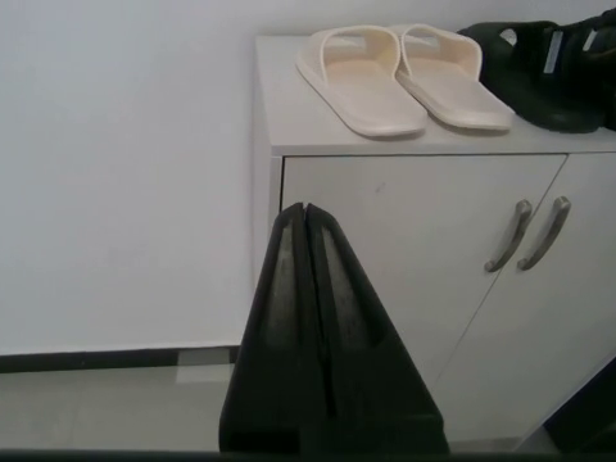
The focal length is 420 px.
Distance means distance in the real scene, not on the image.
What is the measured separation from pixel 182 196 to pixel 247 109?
6.43 inches

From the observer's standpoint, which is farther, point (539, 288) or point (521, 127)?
point (539, 288)

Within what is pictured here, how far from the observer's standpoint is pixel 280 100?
0.340 m

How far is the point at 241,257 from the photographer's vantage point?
0.692m

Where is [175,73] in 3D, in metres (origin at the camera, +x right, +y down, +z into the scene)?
(-0.161, -0.190, 0.494)

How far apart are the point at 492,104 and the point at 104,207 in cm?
51.2

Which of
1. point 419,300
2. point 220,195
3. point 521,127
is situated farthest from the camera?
point 220,195

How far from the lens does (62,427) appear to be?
2.447ft

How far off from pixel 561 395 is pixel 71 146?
766 mm

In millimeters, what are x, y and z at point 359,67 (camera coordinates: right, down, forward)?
(44, -141, 367)

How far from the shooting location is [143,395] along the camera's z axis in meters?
0.808

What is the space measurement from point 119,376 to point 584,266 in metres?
0.810

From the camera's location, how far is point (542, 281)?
447 mm

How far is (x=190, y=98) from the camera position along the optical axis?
1.686 feet

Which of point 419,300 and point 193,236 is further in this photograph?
point 193,236

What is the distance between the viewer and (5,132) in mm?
497

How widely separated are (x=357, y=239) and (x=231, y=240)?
0.349m

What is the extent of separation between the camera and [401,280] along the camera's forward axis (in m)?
0.407

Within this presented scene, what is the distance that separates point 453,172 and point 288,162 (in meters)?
0.130

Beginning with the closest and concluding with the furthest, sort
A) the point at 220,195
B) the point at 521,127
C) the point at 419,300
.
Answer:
the point at 521,127 → the point at 419,300 → the point at 220,195

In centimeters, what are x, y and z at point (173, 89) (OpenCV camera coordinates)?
(-16.6, -17.5, 50.4)

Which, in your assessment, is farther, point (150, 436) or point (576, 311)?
point (150, 436)

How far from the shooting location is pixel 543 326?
1.648ft
